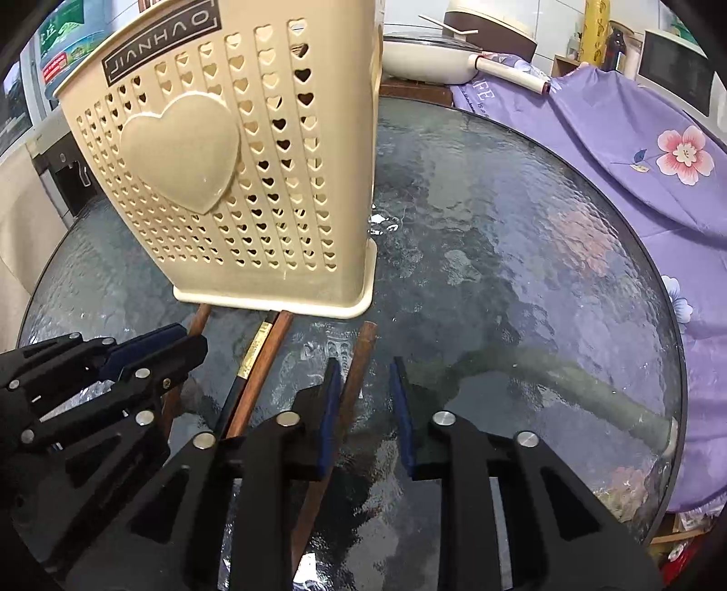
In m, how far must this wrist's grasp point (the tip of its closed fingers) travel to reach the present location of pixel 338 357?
0.016

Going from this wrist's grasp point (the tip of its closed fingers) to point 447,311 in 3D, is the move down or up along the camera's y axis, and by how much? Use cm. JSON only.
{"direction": "up", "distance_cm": 2.7}

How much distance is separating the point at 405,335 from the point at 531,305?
8.6 cm

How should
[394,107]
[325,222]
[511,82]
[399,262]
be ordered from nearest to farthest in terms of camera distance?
1. [325,222]
2. [399,262]
3. [394,107]
4. [511,82]

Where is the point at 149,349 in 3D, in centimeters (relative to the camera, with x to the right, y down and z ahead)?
(-10.3, 2.7, 10.4)

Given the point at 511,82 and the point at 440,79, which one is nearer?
the point at 511,82

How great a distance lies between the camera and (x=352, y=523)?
8.9cm

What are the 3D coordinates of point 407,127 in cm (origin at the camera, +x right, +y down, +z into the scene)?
(5.9, -22.5, 32.7)

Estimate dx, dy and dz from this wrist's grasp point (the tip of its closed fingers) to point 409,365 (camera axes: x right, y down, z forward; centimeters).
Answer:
(2.2, -0.1, 0.5)

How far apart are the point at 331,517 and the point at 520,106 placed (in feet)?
2.361

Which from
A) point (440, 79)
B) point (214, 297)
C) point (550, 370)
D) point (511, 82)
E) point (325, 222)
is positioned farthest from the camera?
point (440, 79)

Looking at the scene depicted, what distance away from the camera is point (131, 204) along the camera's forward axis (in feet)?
0.302

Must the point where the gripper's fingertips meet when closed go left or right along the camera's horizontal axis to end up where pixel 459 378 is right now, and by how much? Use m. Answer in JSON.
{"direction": "right", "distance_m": 0.046}

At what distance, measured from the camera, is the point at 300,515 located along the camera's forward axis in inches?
3.54

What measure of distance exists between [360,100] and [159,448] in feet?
0.388

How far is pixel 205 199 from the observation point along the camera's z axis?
0.090m

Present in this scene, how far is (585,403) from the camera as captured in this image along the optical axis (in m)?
0.113

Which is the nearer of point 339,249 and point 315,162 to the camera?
point 315,162

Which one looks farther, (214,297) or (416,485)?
(214,297)

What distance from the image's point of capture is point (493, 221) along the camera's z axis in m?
0.202

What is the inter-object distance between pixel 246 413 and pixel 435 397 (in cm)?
8.9

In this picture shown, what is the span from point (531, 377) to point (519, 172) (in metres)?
0.242

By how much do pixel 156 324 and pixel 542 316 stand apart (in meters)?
0.249

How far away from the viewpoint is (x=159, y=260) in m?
0.127

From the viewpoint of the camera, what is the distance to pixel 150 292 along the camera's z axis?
16.3cm

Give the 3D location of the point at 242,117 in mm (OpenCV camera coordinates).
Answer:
(-35, -51, 64)

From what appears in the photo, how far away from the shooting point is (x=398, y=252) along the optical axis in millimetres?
180
